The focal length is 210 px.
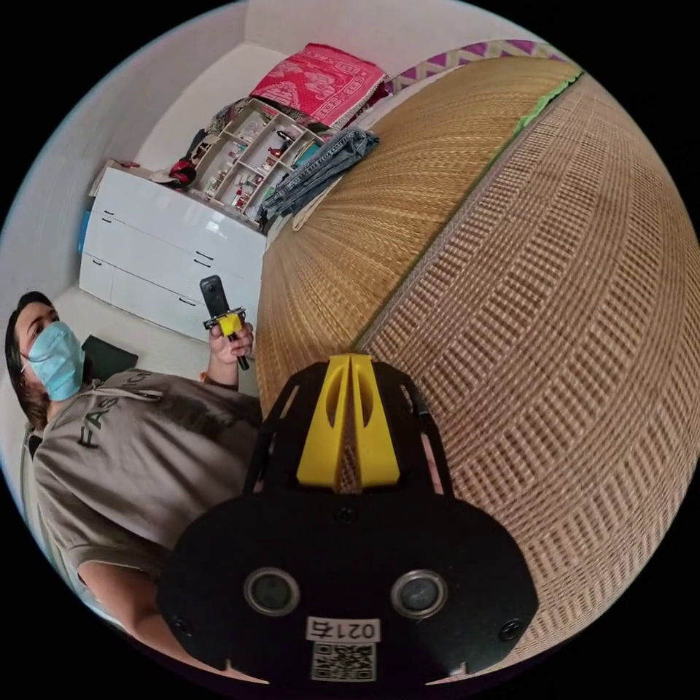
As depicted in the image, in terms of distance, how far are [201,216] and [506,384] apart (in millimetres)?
2197

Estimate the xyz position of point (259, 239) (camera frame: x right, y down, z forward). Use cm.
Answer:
(-83.5, -106.9, 159.4)

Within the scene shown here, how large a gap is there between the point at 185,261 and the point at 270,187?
1.180 metres

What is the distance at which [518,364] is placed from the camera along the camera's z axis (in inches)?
3.39

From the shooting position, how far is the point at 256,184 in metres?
1.578

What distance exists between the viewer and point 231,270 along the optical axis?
1.686 meters

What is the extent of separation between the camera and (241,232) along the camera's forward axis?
1.501m

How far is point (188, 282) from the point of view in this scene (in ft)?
5.247

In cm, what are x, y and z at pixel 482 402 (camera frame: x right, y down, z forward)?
(6.6, 2.2, 9.4)

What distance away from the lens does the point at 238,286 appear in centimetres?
181.4

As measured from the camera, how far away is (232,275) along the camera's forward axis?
5.632 feet

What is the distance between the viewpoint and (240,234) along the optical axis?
150.6 cm

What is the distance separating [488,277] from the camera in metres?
0.111

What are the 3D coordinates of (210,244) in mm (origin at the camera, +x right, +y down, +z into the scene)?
(-1283, -1025, 1457)

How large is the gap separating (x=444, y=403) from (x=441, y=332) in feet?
0.146
